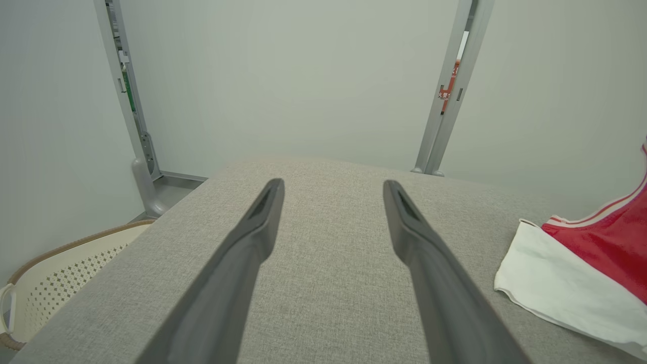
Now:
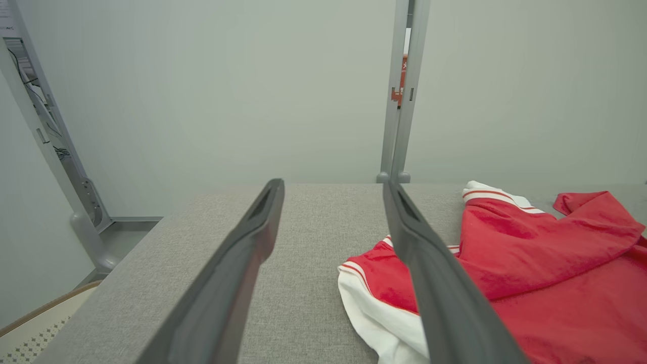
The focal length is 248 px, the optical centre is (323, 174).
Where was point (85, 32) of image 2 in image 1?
[167, 0]
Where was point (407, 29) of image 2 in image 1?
[465, 32]
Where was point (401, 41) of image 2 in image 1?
[456, 45]
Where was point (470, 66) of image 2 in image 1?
[524, 75]
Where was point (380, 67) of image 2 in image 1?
[432, 65]
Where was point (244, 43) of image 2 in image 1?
[306, 26]
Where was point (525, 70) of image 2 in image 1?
[581, 87]
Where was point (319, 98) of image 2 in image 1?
[368, 87]
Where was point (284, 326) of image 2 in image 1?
[324, 262]
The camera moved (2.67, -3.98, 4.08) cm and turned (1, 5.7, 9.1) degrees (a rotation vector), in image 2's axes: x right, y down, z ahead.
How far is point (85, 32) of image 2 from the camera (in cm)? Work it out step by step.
Match in image 1: (167, 0)
Lens distortion: too large to triangulate
Estimated depth ≈ 59.8 cm
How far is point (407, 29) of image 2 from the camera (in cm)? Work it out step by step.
Match in image 1: (465, 32)
Lens distortion: small
With the camera's turn undone = (465, 32) rotated by (-1, -5.7, -9.1) degrees = (411, 26)
Shift in x = 411 - 407 = 4 px, too small to triangulate
Estimated depth ≈ 61.9 cm
